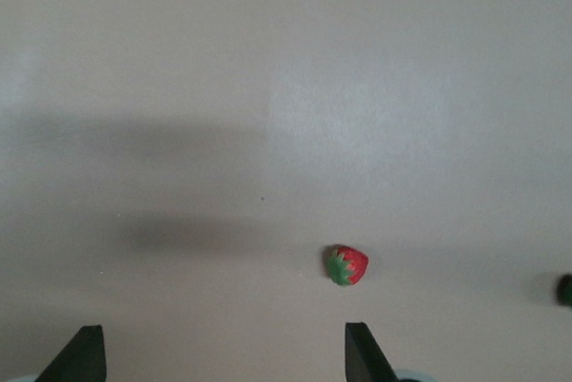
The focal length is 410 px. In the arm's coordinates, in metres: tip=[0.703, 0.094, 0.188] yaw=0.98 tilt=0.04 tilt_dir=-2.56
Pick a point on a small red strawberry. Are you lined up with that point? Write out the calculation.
Small red strawberry: pixel (347, 263)
Spot straight below the gripper: (246, 228)
Offset right in the picture ≈ 0.082 m
Offset up in the picture ≈ -0.023 m
Picture right, in the arm's axes = (cos(yaw), sin(yaw)) = (cos(0.98), sin(0.98)) = (0.557, 0.830)
Picture up, in the arm's axes = (-sin(yaw), cos(yaw)) = (-0.830, 0.557)
Move = offset right × picture right + offset up × picture up = 0.082 × (0.557, 0.830) + (-0.023) × (-0.830, 0.557) = (0.065, 0.055) m
New position = tip + move = (0.703, 0.094) + (0.065, 0.055) = (0.768, 0.149) m
Length of the move = √(0.065² + 0.055²) = 0.085 m
Lined up (within 0.02 m)? 0.085 ≥ 0.02, so no
